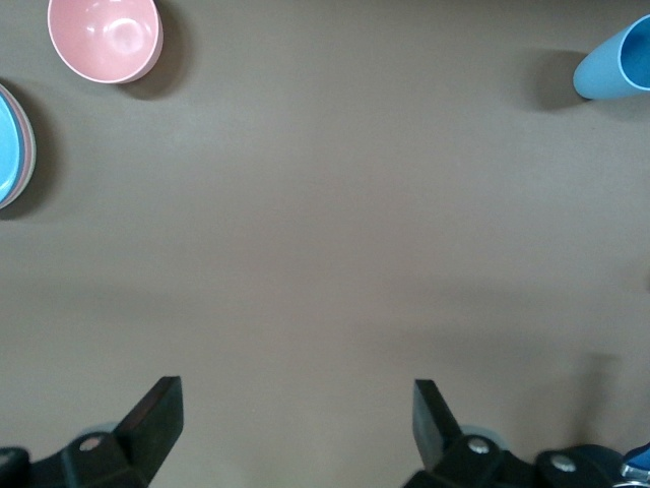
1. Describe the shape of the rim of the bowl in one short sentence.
The rim of the bowl is round.
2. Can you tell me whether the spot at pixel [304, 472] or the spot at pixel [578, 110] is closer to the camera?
The spot at pixel [578, 110]
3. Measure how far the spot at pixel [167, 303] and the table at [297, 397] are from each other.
About 24.1 cm
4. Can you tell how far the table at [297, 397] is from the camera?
About 59.9 cm
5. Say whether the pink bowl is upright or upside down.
upright
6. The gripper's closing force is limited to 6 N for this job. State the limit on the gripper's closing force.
6 N
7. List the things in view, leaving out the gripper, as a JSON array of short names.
["pink bowl", "blue cup", "stack of round dishes", "grey surface"]
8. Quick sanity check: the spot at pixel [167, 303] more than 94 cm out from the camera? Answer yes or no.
No
